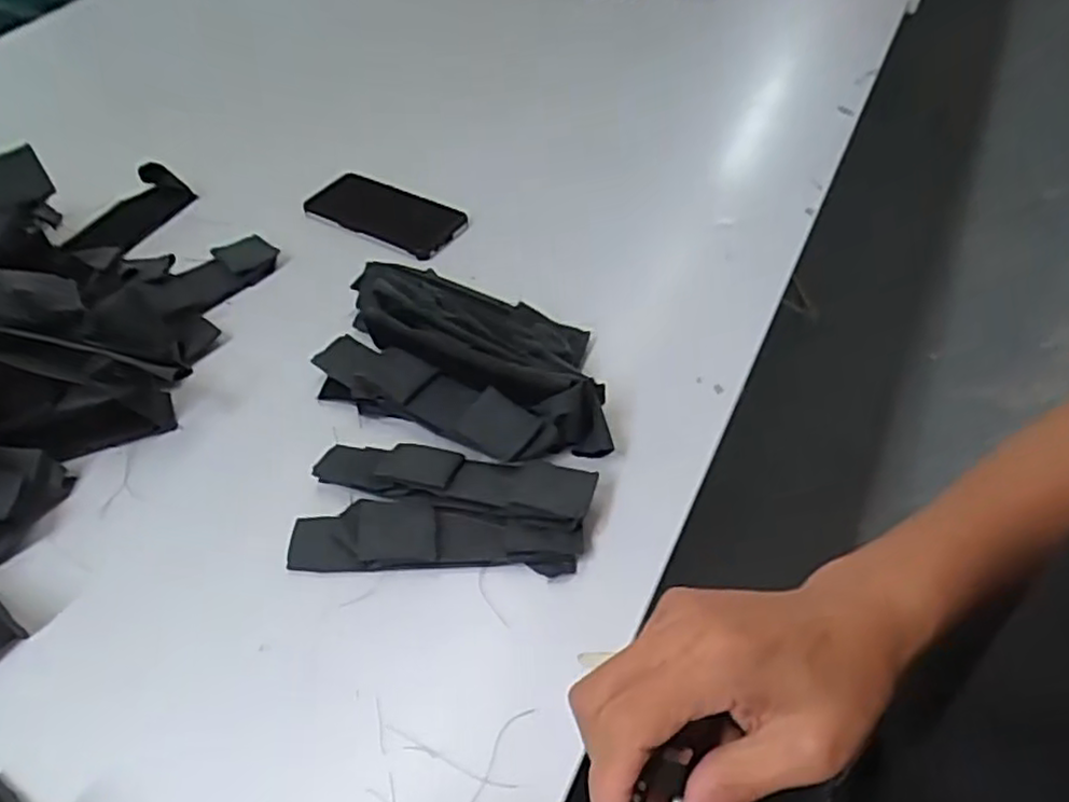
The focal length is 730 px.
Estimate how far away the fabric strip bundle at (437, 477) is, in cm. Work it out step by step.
Edge pixels: (319, 460), (592, 500)
Physical span ≈ 19.2 cm
Apparent span = √((592 - 319)² + (500 - 460)²) = 276 px
Distance = focal length × physical span / apparent span = 730 × 19.2 / 276 = 50.8 cm
